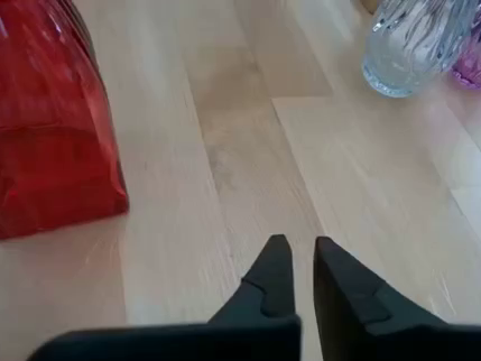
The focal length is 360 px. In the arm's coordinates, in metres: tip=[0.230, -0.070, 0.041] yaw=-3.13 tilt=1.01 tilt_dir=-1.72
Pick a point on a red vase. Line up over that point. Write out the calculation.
Red vase: at (14, 96)
Spot straight below the gripper: (262, 313)
Gap right in the picture ≈ -0.090 m
Gap up in the picture ≈ 0.037 m
Picture right, in the arm's axes = (cos(yaw), sin(yaw)) = (cos(-3.13), sin(-3.13)) = (-1.000, -0.012)
Picture up, in the arm's axes = (-sin(yaw), cos(yaw)) = (0.012, -1.000)
Move = gap right * picture right + gap up * picture up = -0.090 * (-1.000, -0.012) + 0.037 * (0.012, -1.000) = (0.090, -0.036) m
Target = tip + move = (0.230, -0.070) + (0.090, -0.036) = (0.320, -0.106) m
Distance to move = sqrt(0.090^2 + (-0.036)^2) = 0.097 m
Lined up to begin with (within 0.02 m)? 0.097 >= 0.02, so no
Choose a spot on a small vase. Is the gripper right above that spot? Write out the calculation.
Small vase: at (422, 27)
Spot straight below the gripper: (262, 313)
Gap right in the picture ≈ 0.086 m
Gap up in the picture ≈ 0.167 m
Picture right, in the arm's axes = (cos(yaw), sin(yaw)) = (cos(-3.13), sin(-3.13)) = (-1.000, -0.012)
Picture up, in the arm's axes = (-sin(yaw), cos(yaw)) = (0.012, -1.000)
Move = gap right * picture right + gap up * picture up = 0.086 * (-1.000, -0.012) + 0.167 * (0.012, -1.000) = (-0.084, -0.168) m
Target = tip + move = (0.230, -0.070) + (-0.084, -0.168) = (0.146, -0.238) m
Distance to move = sqrt((-0.084)^2 + (-0.168)^2) = 0.188 m
Lined up (within 0.02 m)? 0.188 >= 0.02, so no
